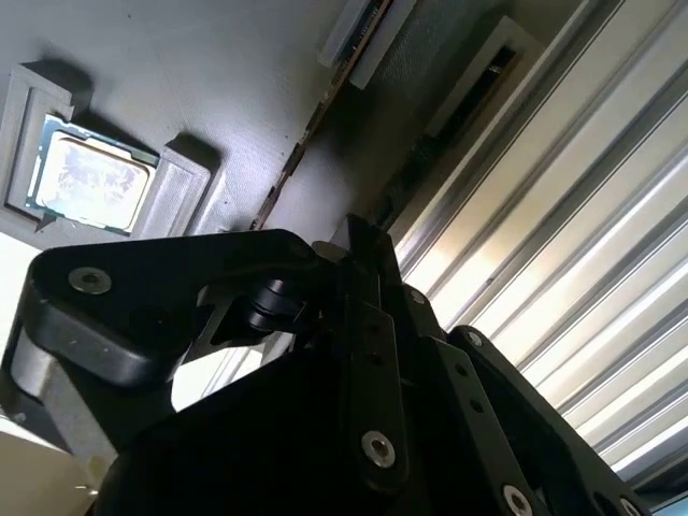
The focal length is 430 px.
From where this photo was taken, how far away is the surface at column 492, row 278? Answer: 18.0 centimetres.
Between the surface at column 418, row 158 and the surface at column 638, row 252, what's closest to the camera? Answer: The surface at column 418, row 158.
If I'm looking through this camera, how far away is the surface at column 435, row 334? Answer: 10.4 centimetres.
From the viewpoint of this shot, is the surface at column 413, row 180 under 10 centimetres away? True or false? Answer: False.
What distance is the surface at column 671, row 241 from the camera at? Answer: 17.0 centimetres.
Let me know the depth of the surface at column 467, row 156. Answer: 14.9 centimetres.
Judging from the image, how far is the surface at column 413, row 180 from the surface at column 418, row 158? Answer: 0.8 centimetres.
